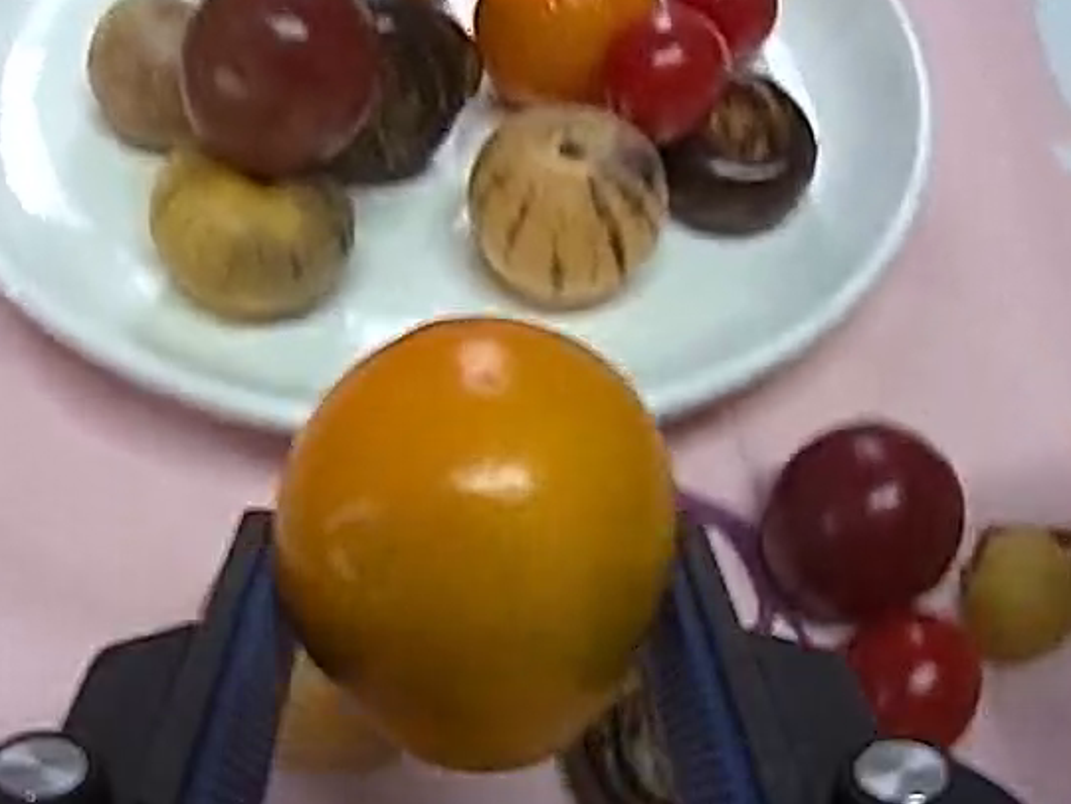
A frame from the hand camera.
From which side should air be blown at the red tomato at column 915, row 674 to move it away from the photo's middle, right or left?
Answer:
left
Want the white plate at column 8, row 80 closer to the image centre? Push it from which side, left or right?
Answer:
left
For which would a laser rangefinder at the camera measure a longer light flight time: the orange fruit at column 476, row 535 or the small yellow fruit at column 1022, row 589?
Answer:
the small yellow fruit
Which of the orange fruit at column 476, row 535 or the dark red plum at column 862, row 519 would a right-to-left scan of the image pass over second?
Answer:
the orange fruit
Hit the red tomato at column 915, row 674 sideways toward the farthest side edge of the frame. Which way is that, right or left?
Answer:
left
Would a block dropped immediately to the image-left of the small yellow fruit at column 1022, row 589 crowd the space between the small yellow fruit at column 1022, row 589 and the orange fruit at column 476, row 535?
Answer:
yes
